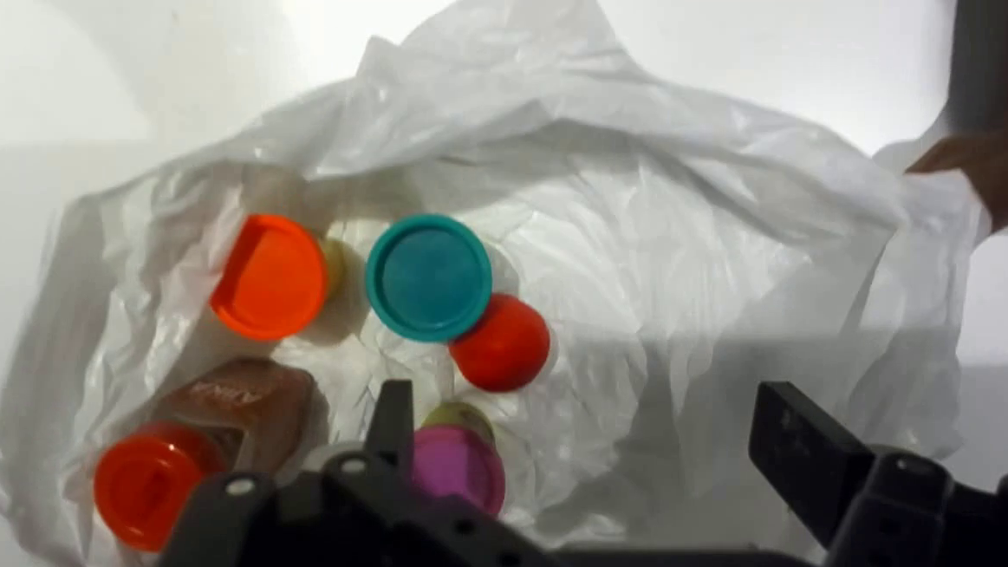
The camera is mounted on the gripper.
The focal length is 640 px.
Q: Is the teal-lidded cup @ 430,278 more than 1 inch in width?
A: yep
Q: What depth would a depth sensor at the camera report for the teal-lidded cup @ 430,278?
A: 10.1 inches
